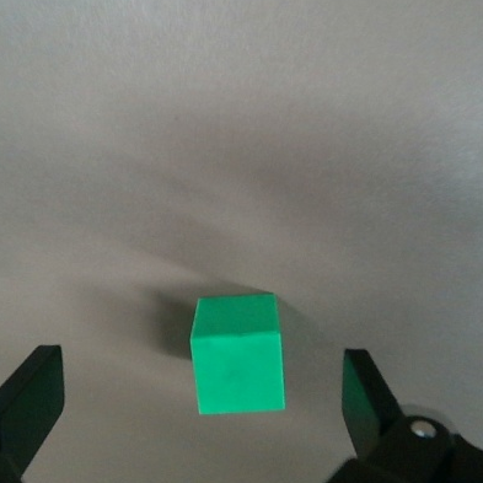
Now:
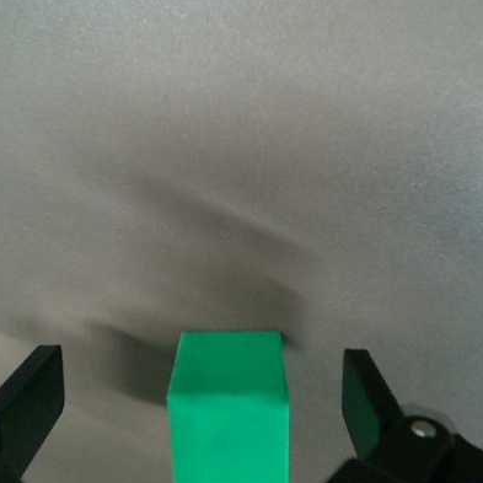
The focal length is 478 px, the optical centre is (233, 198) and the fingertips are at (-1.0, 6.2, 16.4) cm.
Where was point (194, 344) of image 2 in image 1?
[210, 306]
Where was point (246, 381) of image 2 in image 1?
[249, 328]
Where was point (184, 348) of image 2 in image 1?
[202, 309]
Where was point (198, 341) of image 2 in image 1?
[213, 303]
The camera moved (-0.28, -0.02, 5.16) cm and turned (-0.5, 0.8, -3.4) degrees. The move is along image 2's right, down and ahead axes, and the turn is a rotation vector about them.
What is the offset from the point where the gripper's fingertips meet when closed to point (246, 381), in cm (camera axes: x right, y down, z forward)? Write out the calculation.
In image 1: (249, 328)
Lens distortion: small
With the camera's turn undone = (249, 328) rotated by (0.5, -0.8, 3.4) degrees = (235, 324)
Parallax in y = 324 - 381 = -57 px
Pixels from centre = 324 - 198 = 126 px
Depth = (focal length * move down - pixels from centre * move ahead) / parallax = (478 * (-0.02) - 126 * 5.16) / (-57) = (-9.56 - 650.16) / (-57) = -659.72 / (-57) = 11.6 cm
Right of the camera = (x - centre x) * depth / focal length = (246 - 233) * 11.6 / 478 = 0.3 cm
Down from the camera = (y - centre y) * depth / focal length = (381 - 198) * 11.6 / 478 = 4.4 cm
From the fingertips = (right, down, depth) - fingertips = (0.3, 4.4, 11.6) - (-1.0, 6.2, 16.4) = (1.3, -1.8, -4.8) cm
Would the fingertips close on that exact spot? no
